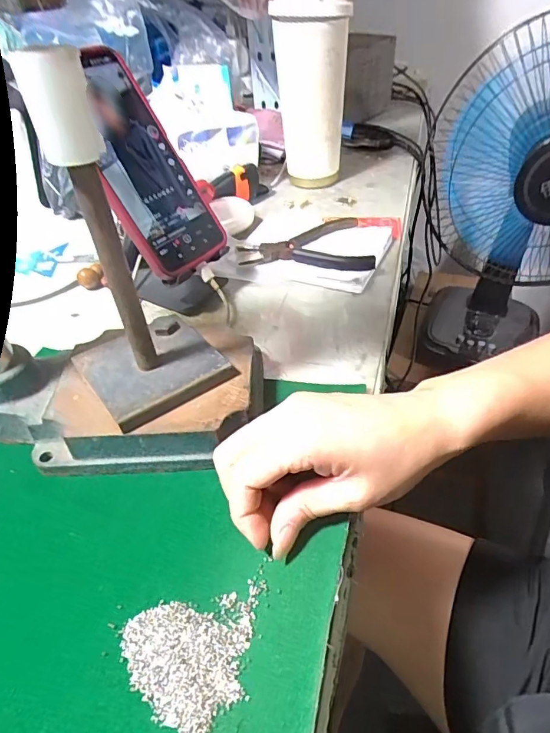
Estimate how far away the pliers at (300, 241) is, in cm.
45.6
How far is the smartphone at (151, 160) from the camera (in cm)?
36.2
